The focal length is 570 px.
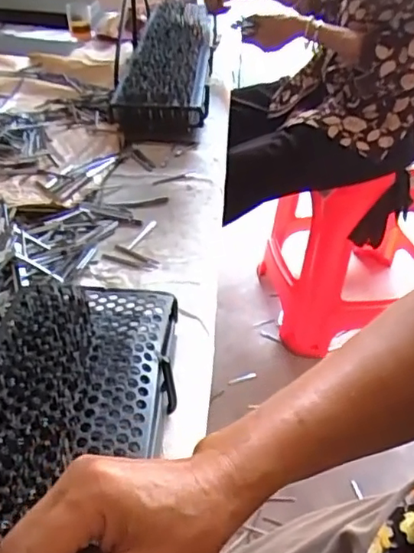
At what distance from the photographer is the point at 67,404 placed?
0.404 m

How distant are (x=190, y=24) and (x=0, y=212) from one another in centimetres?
73.4

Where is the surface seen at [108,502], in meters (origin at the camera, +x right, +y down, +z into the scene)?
(-0.043, 0.099, 0.252)

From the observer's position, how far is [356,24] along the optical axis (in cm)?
104.8

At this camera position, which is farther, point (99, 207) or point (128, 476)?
point (99, 207)

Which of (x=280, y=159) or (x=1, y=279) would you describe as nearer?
(x=1, y=279)

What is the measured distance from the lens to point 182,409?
0.592 meters

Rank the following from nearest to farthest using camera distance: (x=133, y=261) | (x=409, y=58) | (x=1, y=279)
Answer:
(x=1, y=279) < (x=133, y=261) < (x=409, y=58)

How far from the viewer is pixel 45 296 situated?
50.0 centimetres

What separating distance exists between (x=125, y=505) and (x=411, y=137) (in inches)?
40.06

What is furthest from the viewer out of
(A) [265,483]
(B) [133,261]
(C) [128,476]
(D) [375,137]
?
(D) [375,137]

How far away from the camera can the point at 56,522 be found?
0.247m

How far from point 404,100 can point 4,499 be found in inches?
38.11

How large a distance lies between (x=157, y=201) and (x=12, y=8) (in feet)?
3.186

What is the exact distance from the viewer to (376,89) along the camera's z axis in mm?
1047

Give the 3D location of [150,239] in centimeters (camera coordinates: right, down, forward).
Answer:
(-7.0, -4.6, 69.9)

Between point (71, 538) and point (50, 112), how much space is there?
87.9 centimetres

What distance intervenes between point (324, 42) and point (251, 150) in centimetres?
25.3

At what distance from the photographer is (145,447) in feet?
1.275

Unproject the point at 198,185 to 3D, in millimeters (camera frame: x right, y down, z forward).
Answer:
(-12, -132, 816)

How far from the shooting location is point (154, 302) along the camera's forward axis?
1.667 ft

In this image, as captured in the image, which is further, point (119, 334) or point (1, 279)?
point (1, 279)

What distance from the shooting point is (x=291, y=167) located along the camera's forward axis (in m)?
1.098
